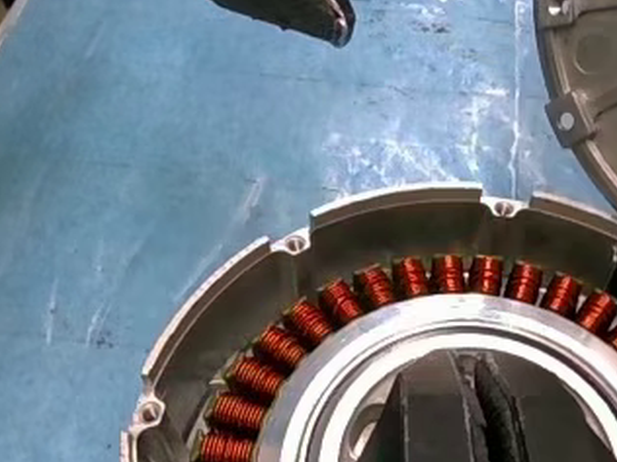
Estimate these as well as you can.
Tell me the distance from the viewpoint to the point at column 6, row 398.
About 14.8 cm from the camera.
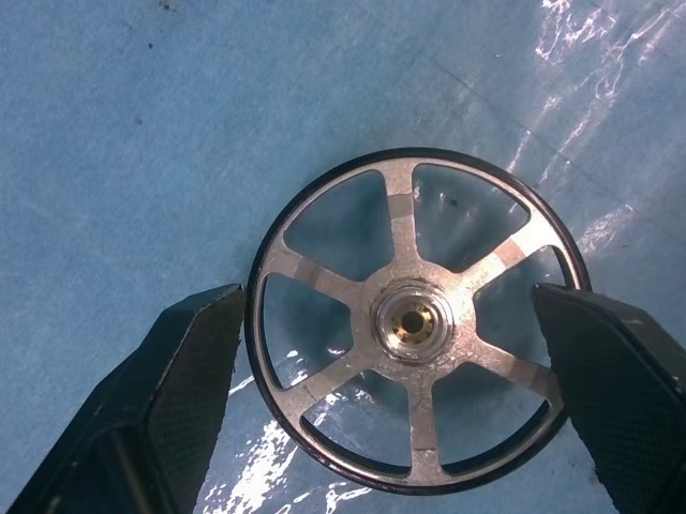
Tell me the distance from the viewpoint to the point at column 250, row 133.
About 12.1 cm from the camera.
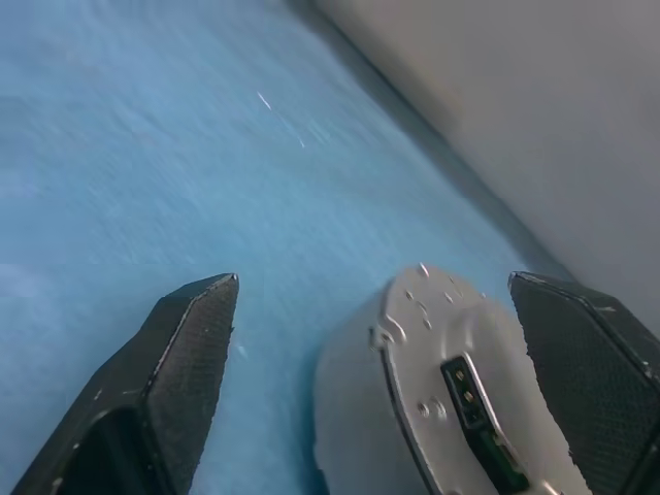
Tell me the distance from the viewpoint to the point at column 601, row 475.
About 6.8 cm from the camera.
